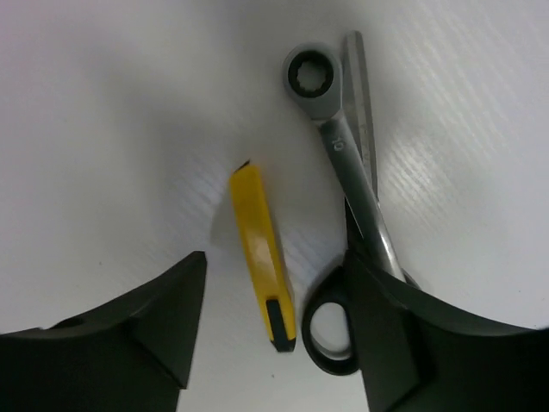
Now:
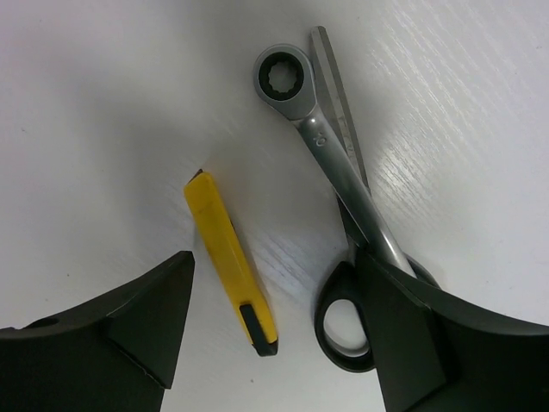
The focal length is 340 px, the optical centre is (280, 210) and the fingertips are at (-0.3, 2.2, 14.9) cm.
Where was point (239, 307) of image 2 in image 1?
[265, 302]
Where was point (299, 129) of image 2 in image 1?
[320, 130]
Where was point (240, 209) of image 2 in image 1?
[272, 201]
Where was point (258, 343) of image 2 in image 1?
[279, 339]
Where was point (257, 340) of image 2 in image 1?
[277, 337]
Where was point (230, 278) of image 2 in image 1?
[260, 272]
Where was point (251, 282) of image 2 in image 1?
[279, 278]
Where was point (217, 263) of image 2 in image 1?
[247, 257]
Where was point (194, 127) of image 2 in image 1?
[220, 122]
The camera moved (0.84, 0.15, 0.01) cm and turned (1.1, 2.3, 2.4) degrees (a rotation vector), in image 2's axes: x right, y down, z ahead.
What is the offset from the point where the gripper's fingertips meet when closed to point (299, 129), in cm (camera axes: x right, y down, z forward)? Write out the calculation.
Same point in image 1: (320, 130)
Lens distortion: small
With the camera's turn undone = (320, 130) rotated by (-1.1, -2.3, -2.4) degrees = (303, 136)
Parallax in y = 136 - 129 = 7 px, too small to triangulate
Depth ~ 13.1 cm
Right of the camera = (x - centre x) * depth / focal length = (299 - 280) * 13.1 / 340 = 0.7 cm
Down from the camera = (y - centre y) * depth / focal length = (129 - 210) * 13.1 / 340 = -3.1 cm
From the fingertips = (right, down, depth) - fingertips = (0.7, -3.1, 13.1) - (-0.3, 2.2, 14.9) = (1.0, -5.3, -1.8) cm
Would the fingertips close on that exact spot? no
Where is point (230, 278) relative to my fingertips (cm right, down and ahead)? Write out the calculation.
Same point in image 1: (260, 272)
Lens distortion: small
With the camera's turn undone = (260, 272) rotated by (-1.1, -2.3, -2.4) degrees = (249, 280)
Parallax in x = 249 - 230 = 19 px
Pixels from centre = 249 - 280 = -31 px
Depth = (focal length * move right - pixels from centre * move ahead) / parallax = (340 * 0.84 - (-31) * 0.01) / 19 = (285.6 - (-0.31)) / 19 = 285.91 / 19 = 15.0 cm
Right of the camera = (x - centre x) * depth / focal length = (230 - 280) * 15.0 / 340 = -2.2 cm
Down from the camera = (y - centre y) * depth / focal length = (278 - 210) * 15.0 / 340 = 3.0 cm
From the fingertips = (right, down, depth) - fingertips = (-2.2, 3.0, 15.0) - (-0.3, 2.2, 14.9) = (-1.9, 0.8, 0.1) cm
Would the fingertips close on that exact spot? yes
